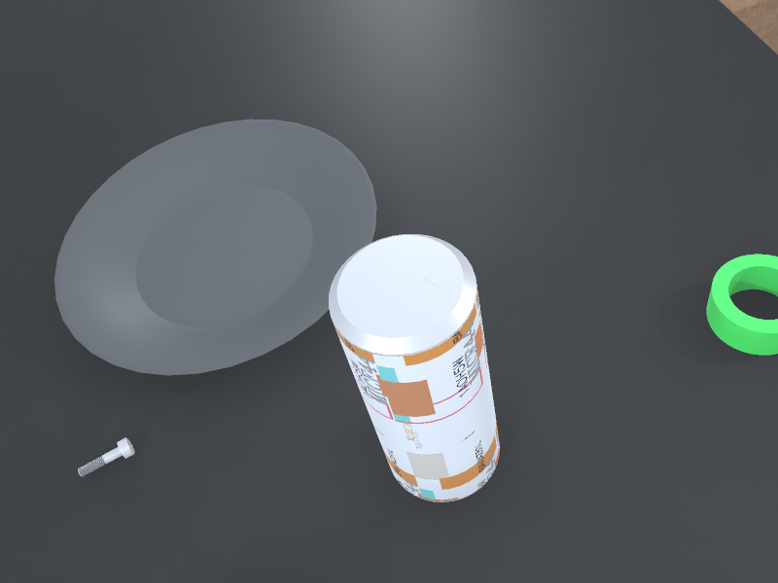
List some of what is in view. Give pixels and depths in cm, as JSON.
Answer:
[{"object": "bolt", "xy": [109, 457], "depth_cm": 41.5}]

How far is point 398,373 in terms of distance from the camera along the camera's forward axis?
285 mm

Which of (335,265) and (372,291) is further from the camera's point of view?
(335,265)

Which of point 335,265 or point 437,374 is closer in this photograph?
point 437,374

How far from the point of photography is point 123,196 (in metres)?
0.52

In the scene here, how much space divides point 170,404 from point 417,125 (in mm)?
236

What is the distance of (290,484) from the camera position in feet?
1.30

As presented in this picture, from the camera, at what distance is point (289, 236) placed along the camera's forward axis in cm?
48.9

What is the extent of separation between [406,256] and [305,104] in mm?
302

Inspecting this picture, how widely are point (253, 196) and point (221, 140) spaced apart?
0.05 meters

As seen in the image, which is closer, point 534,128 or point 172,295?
point 172,295

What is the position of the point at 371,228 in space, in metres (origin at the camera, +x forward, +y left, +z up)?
(0.458, 0.010, 0.035)

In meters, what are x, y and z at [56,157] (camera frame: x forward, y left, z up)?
(0.578, 0.233, 0.094)

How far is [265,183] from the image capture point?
519 millimetres

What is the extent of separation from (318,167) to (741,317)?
0.26 meters

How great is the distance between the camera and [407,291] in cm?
28.5

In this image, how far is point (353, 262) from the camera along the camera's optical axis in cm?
29.7

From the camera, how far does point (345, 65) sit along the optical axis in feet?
1.92
